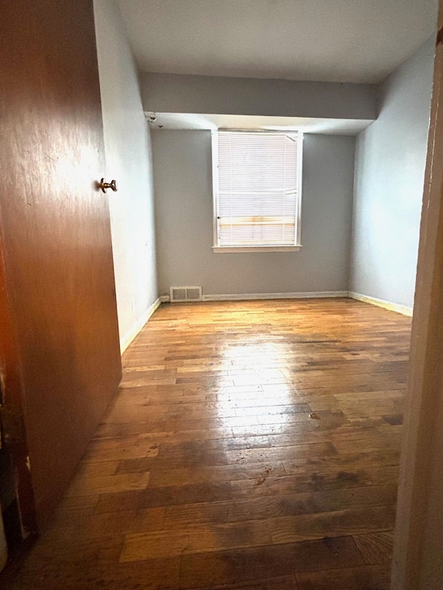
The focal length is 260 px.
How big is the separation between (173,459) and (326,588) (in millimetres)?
602

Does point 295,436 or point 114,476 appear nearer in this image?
point 114,476

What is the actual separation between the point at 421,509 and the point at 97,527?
870mm

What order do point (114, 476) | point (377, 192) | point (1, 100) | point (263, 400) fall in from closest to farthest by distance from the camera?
point (1, 100) → point (114, 476) → point (263, 400) → point (377, 192)

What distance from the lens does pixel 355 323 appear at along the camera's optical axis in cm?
278

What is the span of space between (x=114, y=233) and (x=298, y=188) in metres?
2.89

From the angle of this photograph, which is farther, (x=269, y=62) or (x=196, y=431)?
(x=269, y=62)

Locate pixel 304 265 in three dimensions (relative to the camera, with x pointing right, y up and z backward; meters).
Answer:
(1.27, 0.46, -4.01)

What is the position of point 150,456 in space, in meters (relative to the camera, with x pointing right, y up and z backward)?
(-0.28, -0.65, -1.09)

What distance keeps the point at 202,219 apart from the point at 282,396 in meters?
2.90

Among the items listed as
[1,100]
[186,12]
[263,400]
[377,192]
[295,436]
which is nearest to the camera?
[1,100]

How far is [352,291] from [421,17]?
3.05 m

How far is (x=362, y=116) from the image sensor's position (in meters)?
3.30

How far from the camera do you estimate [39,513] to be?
2.65 feet

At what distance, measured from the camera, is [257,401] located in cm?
144

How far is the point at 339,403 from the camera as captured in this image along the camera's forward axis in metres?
1.40

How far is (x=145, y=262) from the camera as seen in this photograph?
305cm

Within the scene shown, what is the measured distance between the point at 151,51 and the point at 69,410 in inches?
133

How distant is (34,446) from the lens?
2.58ft

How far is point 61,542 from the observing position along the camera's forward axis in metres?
0.79

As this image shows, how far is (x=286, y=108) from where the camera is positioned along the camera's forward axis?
3.21 meters

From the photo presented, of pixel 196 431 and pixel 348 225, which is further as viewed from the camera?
pixel 348 225

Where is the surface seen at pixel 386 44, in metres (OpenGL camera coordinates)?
(1.72, 2.61, -2.65)
